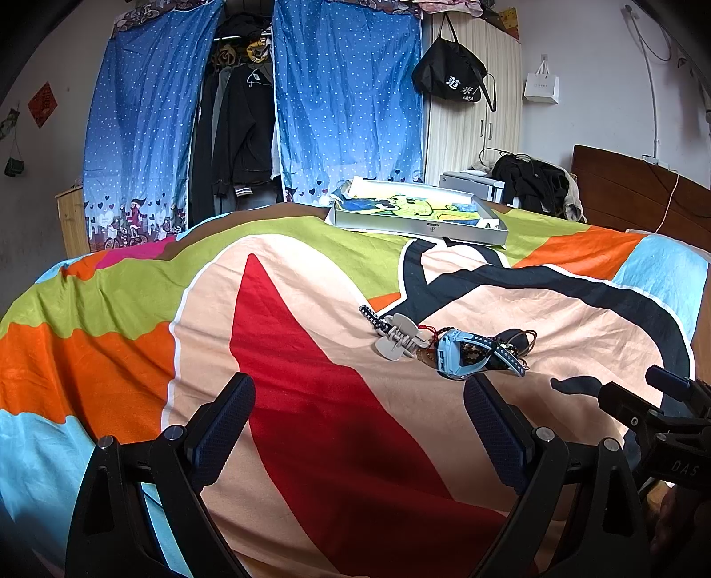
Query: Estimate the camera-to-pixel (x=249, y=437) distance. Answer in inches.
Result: 6.9 inches
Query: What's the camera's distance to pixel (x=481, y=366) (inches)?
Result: 11.2 inches
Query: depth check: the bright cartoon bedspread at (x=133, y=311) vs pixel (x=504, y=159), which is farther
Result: pixel (x=504, y=159)
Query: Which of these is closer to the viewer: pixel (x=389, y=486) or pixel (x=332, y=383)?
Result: pixel (x=389, y=486)
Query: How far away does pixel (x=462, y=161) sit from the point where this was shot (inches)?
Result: 48.8 inches
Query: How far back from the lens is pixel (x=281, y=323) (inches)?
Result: 12.8 inches
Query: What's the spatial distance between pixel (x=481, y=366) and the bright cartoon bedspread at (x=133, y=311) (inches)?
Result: 18.5 inches
